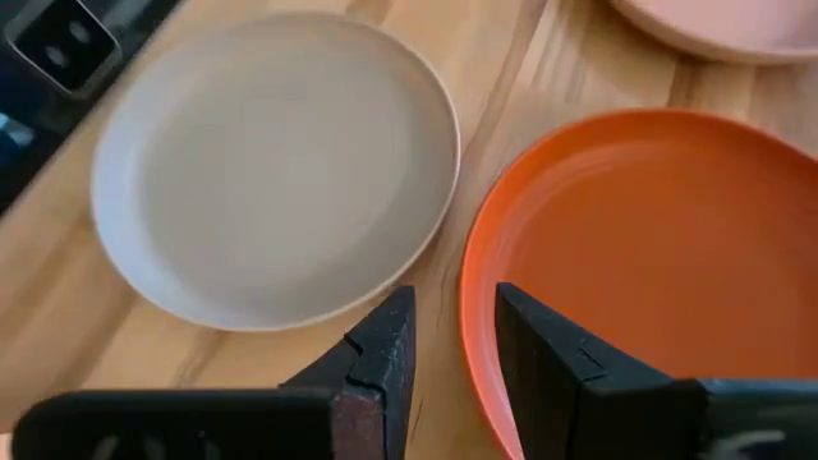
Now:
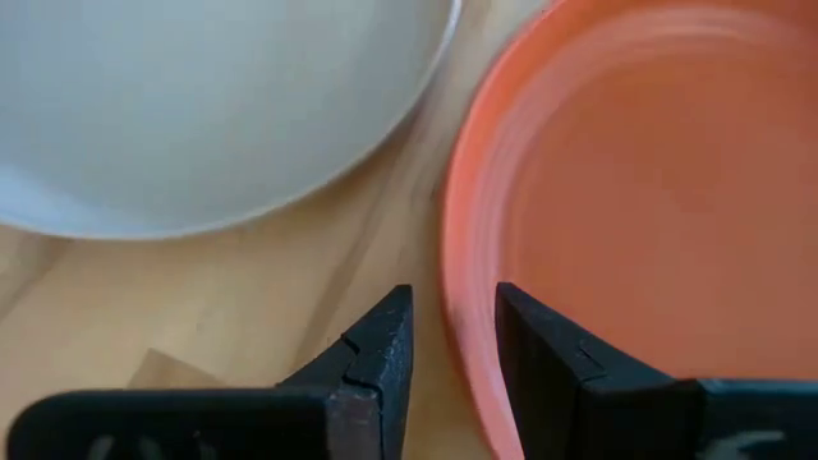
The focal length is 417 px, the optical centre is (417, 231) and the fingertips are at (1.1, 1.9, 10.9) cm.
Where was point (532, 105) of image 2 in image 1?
[519, 215]
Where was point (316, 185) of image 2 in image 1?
[381, 287]
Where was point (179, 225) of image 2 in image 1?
[283, 321]
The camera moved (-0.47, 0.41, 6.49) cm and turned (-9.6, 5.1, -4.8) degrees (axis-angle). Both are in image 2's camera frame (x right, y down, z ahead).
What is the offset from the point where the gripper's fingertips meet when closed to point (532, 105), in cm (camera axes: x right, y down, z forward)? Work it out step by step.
Match in image 1: (519, 215)
Lens distortion: small
Without the rotation = (519, 215) rotated by (9.6, -5.1, 4.8) degrees = (486, 152)
Disparity in y = 152 - 105 = 47 px
Pixels from centre = 152 - 231 = -79 px
Depth = (focal length · move down - pixels from centre · move ahead) / disparity = (417 · 0.41 - (-79) · 6.49) / 47 = (170.97 - (-512.71)) / 47 = 683.68 / 47 = 14.5 cm
Right of the camera = (x - centre x) · depth / focal length = (532 - 417) · 14.5 / 417 = 4.0 cm
Down from the camera = (y - centre y) · depth / focal length = (105 - 231) · 14.5 / 417 = -4.4 cm
Offset = (right, down, depth) - fingertips = (4.0, -4.4, 14.5) - (1.1, 1.9, 10.9) = (2.9, -6.3, 3.6) cm
Between the fingers? no
